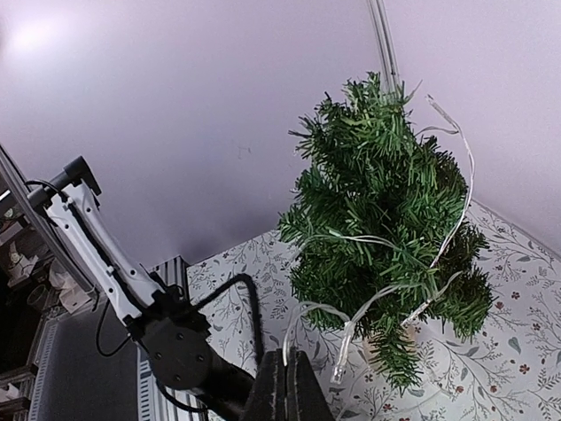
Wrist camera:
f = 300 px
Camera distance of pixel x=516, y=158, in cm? 47.6 cm.
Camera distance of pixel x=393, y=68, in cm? 72.4 cm.
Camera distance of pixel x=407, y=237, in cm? 21.4 cm.
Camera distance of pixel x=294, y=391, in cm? 6.8 cm.
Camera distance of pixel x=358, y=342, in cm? 45.9 cm.
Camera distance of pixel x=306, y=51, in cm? 66.9 cm.
